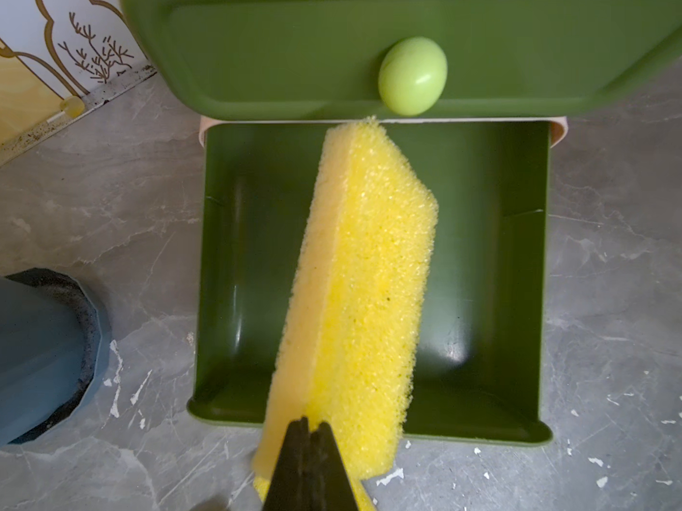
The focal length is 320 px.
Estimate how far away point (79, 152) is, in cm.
33.5
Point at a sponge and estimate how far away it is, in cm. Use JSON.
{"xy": [376, 201], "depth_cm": 12.0}
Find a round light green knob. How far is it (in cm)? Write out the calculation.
Pixel: (412, 75)
Opposite edges: (379, 70), (445, 81)
Size in pixels = sqrt((445 - 379)^2 + (81 - 70)^2) = 67 px
True size ≈ 2.3 cm
Depth = focal length * true size / size in pixels = 320 * 2.3 / 67 = 11.0 cm
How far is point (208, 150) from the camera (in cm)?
18.8
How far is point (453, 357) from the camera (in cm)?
22.6
